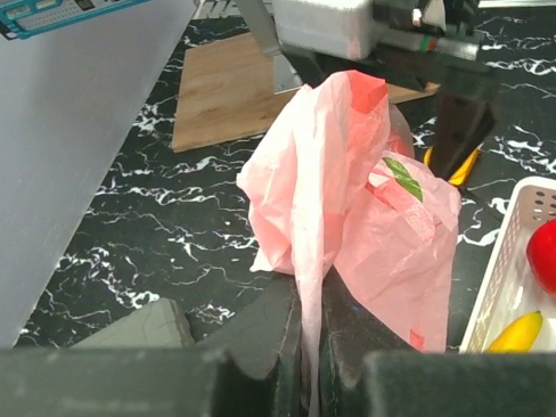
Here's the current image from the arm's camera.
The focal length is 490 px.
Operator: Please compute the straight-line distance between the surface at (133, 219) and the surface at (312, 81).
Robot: 54.3 centimetres
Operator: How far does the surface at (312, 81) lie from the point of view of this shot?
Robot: 27.0 centimetres
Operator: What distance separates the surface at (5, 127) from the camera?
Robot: 66.5 centimetres
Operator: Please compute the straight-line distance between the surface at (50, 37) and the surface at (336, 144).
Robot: 71.8 centimetres
